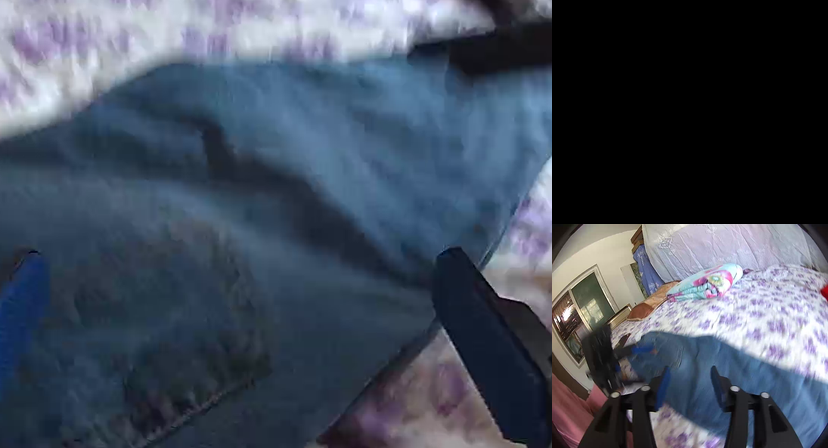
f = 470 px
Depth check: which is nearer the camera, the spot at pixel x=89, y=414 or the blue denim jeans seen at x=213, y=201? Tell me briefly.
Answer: The closer one is the spot at pixel x=89, y=414.
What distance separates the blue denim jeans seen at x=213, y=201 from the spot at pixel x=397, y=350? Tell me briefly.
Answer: Approximately 9.0 cm.
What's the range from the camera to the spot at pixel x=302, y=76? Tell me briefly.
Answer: The camera is 24.0 cm from the spot at pixel x=302, y=76.
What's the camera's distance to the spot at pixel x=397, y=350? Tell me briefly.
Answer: Looks like 14.8 cm.
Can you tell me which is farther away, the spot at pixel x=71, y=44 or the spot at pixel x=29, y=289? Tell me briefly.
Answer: The spot at pixel x=71, y=44 is more distant.
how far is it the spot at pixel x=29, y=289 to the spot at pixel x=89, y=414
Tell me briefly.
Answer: That's roughly 3.3 cm.
